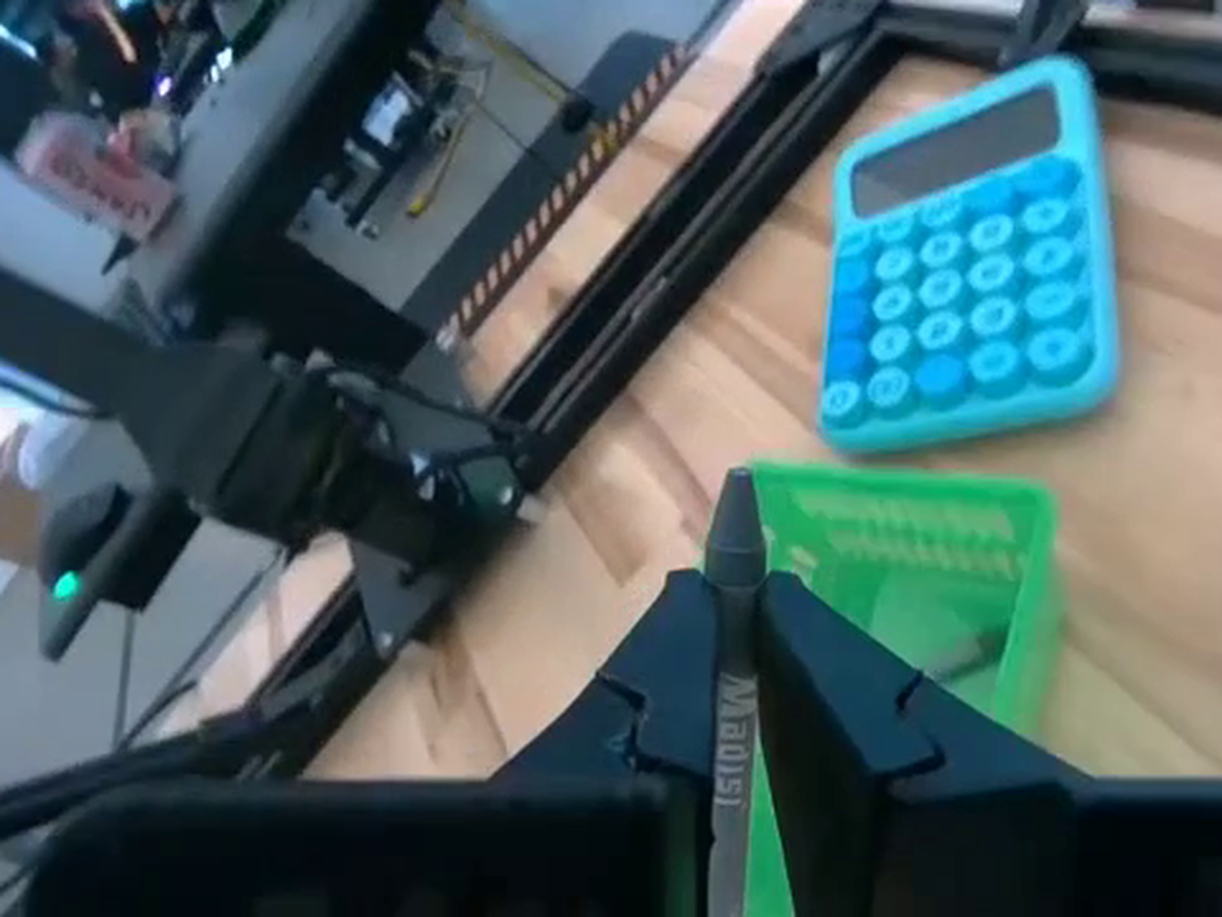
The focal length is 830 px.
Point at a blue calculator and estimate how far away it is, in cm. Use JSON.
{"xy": [971, 301], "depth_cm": 30.8}
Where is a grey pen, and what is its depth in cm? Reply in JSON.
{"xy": [734, 546], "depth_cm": 10.1}
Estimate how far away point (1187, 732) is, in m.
0.224
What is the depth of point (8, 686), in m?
3.541
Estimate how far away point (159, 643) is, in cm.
283.0
